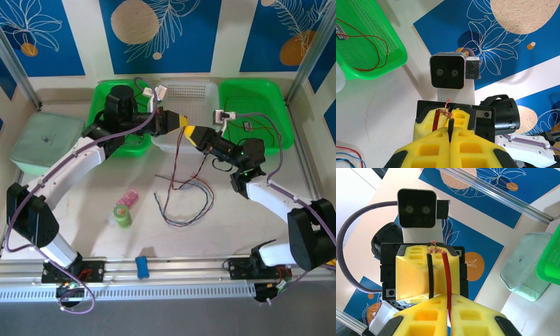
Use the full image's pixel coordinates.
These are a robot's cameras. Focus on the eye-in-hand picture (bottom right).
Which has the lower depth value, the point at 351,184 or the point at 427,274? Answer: the point at 427,274
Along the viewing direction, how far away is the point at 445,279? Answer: 3.5 inches
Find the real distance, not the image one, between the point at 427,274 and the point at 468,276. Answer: 27.5 inches
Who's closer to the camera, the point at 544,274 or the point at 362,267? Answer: the point at 544,274
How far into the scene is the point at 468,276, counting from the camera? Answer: 29.9 inches
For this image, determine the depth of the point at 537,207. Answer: 28.1 inches
